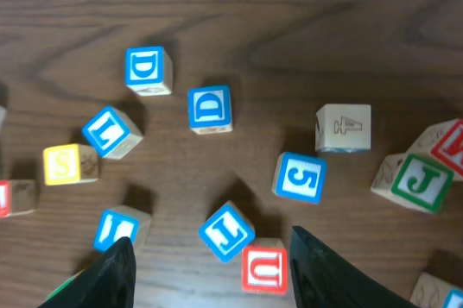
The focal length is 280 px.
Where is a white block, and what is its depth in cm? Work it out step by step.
Position in the image: (342, 122)
Endpoints: (342, 151), (344, 104)
Apparent size = √((344 − 342)² + (151 − 104)²) = 47 px
Real size ≈ 3.2 cm
Distance = focal length × real size ÷ apparent size = 280 × 3.2 ÷ 47 = 19.1 cm
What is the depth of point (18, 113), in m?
0.27
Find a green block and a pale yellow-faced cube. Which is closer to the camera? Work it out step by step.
Green block: at (421, 185), depth ≈ 18.0 cm
Pale yellow-faced cube: at (70, 159), depth ≈ 21.9 cm
Comparison: 18.0 < 21.9
Closer: green block
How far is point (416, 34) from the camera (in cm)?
21.7
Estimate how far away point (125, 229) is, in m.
0.21
